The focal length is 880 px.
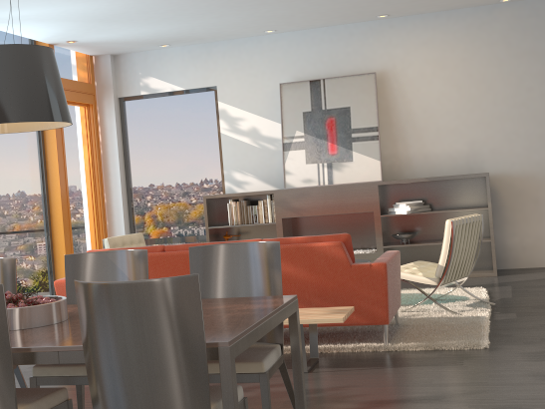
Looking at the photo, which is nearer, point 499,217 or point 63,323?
point 63,323

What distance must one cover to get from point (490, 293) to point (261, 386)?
5355mm

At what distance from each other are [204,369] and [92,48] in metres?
8.65

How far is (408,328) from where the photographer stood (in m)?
7.01

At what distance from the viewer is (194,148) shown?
11.7 metres

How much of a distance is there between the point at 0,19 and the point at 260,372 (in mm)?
6197

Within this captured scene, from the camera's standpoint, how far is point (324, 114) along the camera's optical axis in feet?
36.0

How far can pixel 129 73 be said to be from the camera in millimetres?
11768

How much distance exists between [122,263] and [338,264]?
208cm

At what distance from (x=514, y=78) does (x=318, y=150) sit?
2.45 meters

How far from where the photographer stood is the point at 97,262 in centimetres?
468

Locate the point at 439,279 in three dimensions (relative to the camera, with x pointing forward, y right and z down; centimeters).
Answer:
(754, 140, 63)

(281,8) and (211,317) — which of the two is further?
(281,8)

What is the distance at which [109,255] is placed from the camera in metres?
4.69

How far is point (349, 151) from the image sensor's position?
10.8m

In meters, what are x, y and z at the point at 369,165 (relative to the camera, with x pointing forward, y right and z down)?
(10.74, 1.16, -0.48)

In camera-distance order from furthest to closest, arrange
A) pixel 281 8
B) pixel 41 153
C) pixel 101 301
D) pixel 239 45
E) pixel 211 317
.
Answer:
1. pixel 239 45
2. pixel 41 153
3. pixel 281 8
4. pixel 211 317
5. pixel 101 301

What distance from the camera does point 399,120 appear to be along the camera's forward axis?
36.0 ft

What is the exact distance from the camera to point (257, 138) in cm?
1139

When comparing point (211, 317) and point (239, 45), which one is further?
point (239, 45)

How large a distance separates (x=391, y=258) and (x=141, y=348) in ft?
12.5

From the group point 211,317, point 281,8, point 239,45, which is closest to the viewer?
point 211,317

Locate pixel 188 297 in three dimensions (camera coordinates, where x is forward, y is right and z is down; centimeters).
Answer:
(302, -29, 32)
